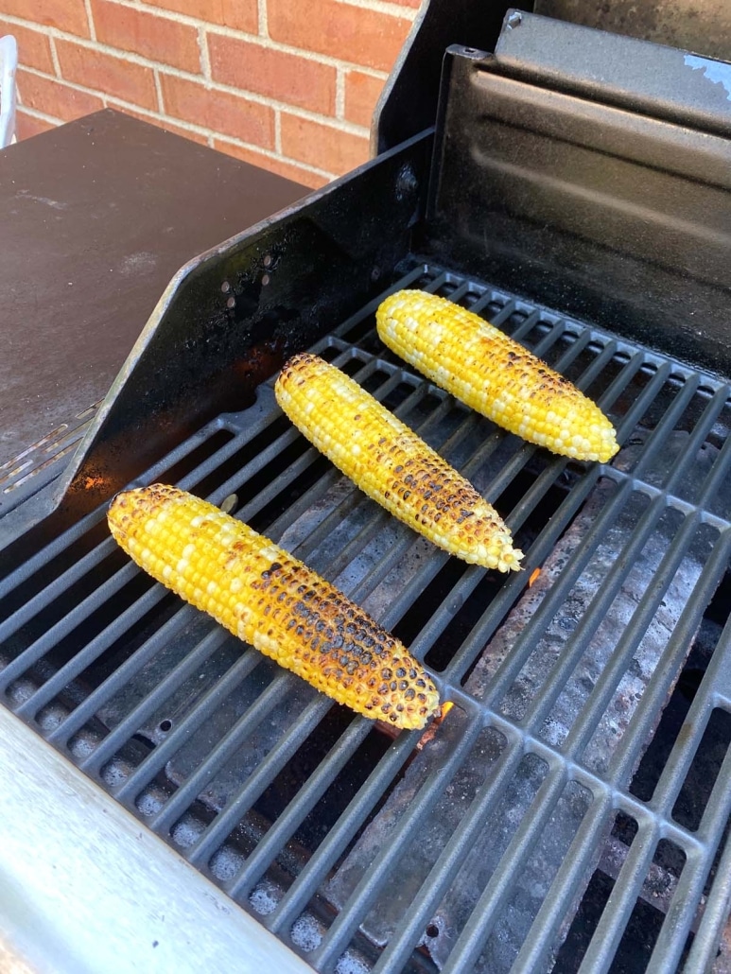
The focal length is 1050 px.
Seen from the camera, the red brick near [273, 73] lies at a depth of 1.37 m.
